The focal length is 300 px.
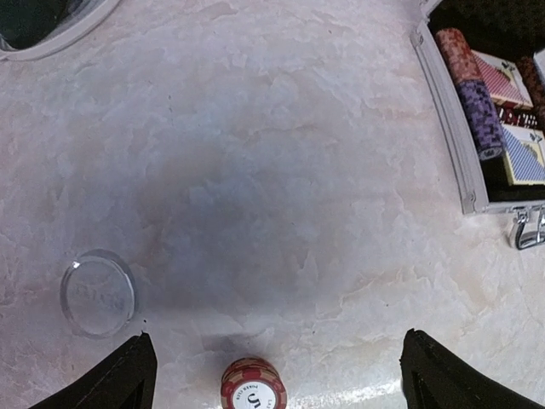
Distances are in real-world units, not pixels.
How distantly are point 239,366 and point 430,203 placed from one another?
19.5 cm

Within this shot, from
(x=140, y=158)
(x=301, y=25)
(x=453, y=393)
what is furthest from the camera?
(x=301, y=25)

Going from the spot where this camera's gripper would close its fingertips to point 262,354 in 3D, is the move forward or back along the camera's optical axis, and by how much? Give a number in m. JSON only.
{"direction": "forward", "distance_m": 0.097}

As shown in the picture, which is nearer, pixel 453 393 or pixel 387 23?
pixel 453 393

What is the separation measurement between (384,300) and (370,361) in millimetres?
48

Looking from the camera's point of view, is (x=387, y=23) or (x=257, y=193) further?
(x=387, y=23)

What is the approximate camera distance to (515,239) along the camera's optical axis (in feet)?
0.702

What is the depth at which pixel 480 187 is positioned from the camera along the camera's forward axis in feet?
0.679

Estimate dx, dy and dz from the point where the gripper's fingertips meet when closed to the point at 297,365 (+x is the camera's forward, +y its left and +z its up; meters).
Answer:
(0.097, -0.016, -0.062)

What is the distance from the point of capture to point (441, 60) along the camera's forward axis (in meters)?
0.234

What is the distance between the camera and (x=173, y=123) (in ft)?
0.750

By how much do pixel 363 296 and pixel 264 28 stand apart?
25.9 cm

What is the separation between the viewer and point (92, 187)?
210mm

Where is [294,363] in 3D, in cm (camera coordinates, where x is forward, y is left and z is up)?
(19.1, -1.4, -11.1)

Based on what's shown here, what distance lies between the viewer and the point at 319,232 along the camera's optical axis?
0.217 m

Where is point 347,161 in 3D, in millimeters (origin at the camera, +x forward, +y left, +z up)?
(233, -58, 35)

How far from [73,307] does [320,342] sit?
0.611ft

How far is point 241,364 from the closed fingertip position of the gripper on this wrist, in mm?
100

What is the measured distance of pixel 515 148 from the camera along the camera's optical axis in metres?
0.227

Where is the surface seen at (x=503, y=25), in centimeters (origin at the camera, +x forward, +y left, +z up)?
(24.4, -28.0, 21.8)

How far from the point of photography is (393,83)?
25.9cm

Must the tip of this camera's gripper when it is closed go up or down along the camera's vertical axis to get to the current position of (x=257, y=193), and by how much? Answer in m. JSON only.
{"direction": "up", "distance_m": 0.059}

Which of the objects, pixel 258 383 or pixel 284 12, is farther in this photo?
pixel 284 12

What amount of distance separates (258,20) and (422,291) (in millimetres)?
293

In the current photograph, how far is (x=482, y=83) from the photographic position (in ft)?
0.722

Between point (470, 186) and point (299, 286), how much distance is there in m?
0.167

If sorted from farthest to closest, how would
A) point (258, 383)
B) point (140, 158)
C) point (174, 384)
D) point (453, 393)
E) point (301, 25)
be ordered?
point (301, 25)
point (140, 158)
point (174, 384)
point (258, 383)
point (453, 393)
